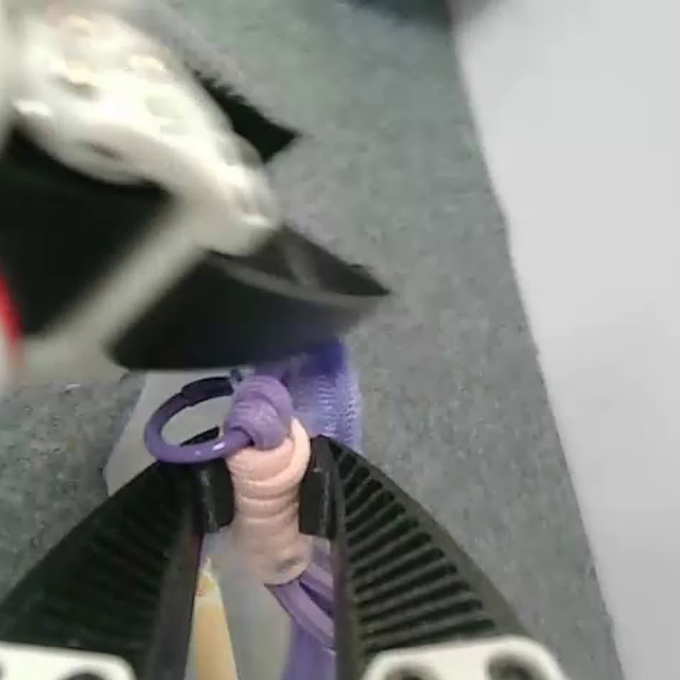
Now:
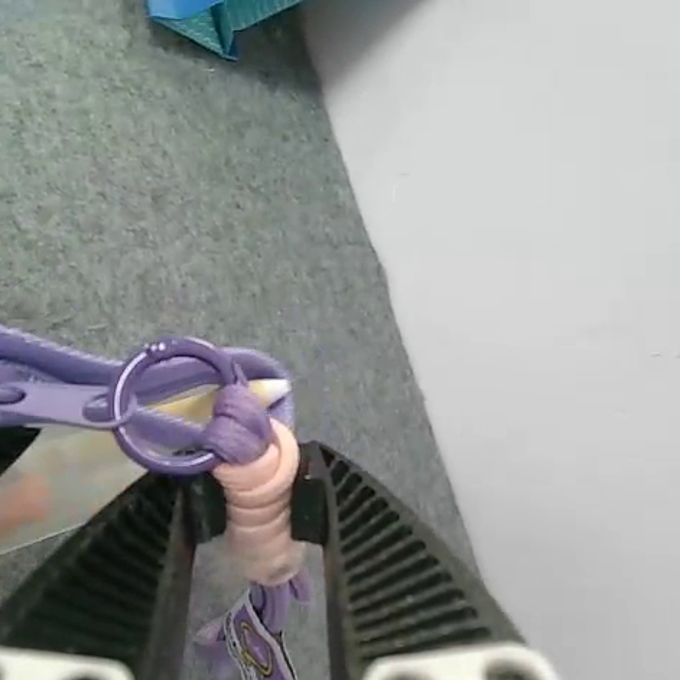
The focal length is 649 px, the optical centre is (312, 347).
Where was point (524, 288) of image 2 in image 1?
[662, 242]
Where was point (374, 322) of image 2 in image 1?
[493, 271]
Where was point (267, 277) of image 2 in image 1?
[389, 221]
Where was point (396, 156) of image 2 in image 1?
[530, 97]
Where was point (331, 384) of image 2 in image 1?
[446, 331]
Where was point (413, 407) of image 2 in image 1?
[527, 360]
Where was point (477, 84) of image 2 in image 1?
[627, 20]
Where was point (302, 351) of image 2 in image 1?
[419, 296]
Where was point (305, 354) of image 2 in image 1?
[421, 299]
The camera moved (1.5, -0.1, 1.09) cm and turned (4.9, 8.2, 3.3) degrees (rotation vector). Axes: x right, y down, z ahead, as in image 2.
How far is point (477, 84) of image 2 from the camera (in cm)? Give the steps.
Same point in image 1: (627, 20)
Lens distortion: small
Without the rotation = (627, 20) rotated by (-4.9, -8.2, -3.3) degrees = (494, 89)
Disparity in x = 494 - 477 = 17 px
Pixels from centre = 494 - 312 = 182 px
Depth = (focal length * move right - pixels from centre * move ahead) / disparity = (649 * 1.5 - 182 * 1.09) / 17 = (973.5 - 198.38) / 17 = 775.12 / 17 = 45.6 cm
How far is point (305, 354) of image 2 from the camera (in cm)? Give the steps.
Same point in image 1: (421, 299)
Lens distortion: small
Without the rotation = (421, 299) rotated by (-4.9, -8.2, -3.3) degrees = (326, 351)
Disparity in x = 326 - 305 = 21 px
Pixels from centre = 326 - 312 = 14 px
Depth = (focal length * move right - pixels from centre * move ahead) / disparity = (649 * 1.5 - 14 * 1.09) / 21 = (973.5 - 15.26) / 21 = 958.24 / 21 = 45.6 cm
